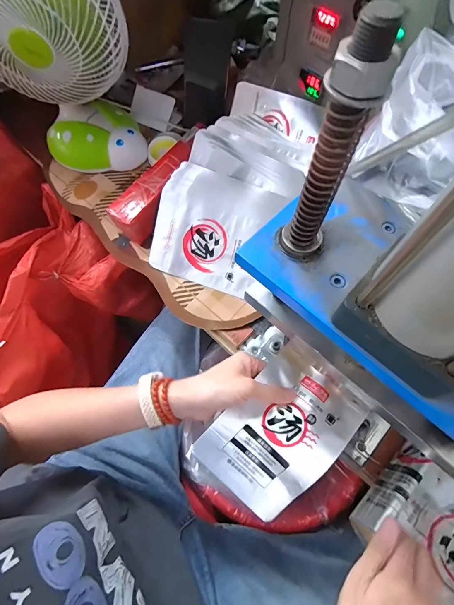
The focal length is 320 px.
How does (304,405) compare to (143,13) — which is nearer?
(304,405)

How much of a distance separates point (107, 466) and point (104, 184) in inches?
18.22

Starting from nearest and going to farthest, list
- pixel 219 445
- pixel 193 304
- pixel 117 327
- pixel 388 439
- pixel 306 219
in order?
pixel 306 219 < pixel 219 445 < pixel 388 439 < pixel 193 304 < pixel 117 327

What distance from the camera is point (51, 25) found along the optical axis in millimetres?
363

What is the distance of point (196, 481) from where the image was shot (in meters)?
0.531

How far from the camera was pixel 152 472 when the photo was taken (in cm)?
48.3

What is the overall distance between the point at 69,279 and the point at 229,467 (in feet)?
1.404

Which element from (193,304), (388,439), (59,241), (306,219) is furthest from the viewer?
(59,241)

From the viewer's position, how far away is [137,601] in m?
0.279

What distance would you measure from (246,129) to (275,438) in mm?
435

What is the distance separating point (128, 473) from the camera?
46.8 centimetres

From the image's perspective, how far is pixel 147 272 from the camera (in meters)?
0.491

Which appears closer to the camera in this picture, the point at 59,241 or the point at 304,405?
the point at 304,405

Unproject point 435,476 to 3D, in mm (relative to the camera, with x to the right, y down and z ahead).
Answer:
(232, 193, 352)

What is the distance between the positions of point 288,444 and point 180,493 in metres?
0.258

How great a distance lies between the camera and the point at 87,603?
0.231 meters

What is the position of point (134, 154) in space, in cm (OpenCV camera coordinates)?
(-16.6, -26.6, 56.4)

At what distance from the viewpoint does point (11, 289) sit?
0.510 metres

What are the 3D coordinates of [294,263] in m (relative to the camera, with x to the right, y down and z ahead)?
(0.049, -0.028, 0.230)

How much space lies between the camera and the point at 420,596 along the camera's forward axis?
0.259 m

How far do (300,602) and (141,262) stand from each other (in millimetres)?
522

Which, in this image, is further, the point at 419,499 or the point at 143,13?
the point at 143,13

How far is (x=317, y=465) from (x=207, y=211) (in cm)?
35.4
